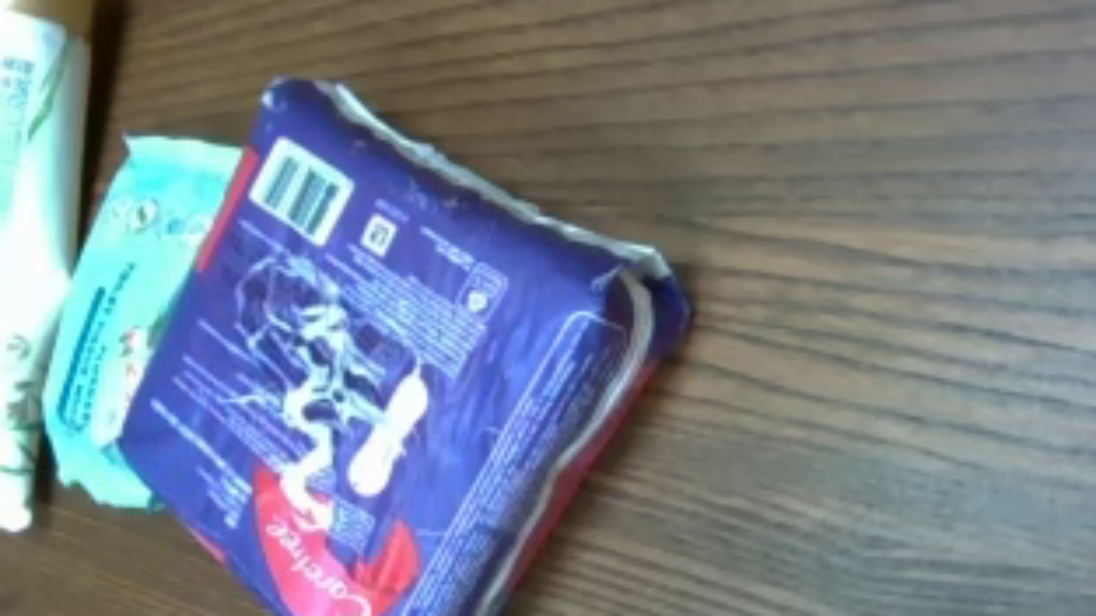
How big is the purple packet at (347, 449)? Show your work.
Real span ~ 12.2 cm
Edges: (267, 603), (488, 185)
Span in pixels = sqrt((488 - 267)**2 + (603 - 185)**2) = 473 px
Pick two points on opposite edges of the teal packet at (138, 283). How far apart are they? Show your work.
Real span ~ 12.6 cm
Edges: (88, 492), (173, 138)
Span in pixels = sqrt((173 - 88)**2 + (492 - 138)**2) = 364 px
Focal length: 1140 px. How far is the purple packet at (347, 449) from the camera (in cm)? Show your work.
Distance from the camera = focal length * real span / span in pixels = 1140 * 12.2 / 473 = 29.4 cm
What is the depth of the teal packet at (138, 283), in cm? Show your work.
Distance from the camera = focal length * real span / span in pixels = 1140 * 12.6 / 364 = 39.5 cm
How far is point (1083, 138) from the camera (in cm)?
24.9
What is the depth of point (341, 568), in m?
0.286
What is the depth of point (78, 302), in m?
0.388
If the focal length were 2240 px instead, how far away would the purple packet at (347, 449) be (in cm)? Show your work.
Distance from the camera = focal length * real span / span in pixels = 2240 * 12.2 / 473 = 57.8 cm
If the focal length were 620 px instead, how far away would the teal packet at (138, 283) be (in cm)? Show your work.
Distance from the camera = focal length * real span / span in pixels = 620 * 12.6 / 364 = 21.5 cm
